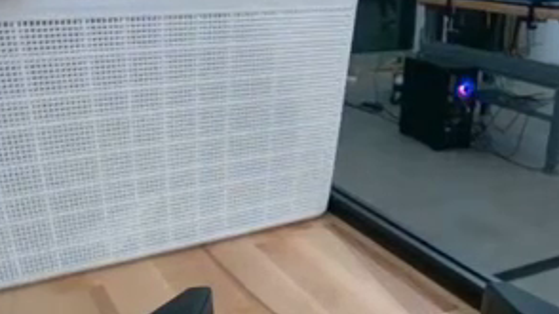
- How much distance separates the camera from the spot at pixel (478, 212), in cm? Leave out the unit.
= 279
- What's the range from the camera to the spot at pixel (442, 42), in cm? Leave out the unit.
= 370
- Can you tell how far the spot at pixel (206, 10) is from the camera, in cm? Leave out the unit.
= 46
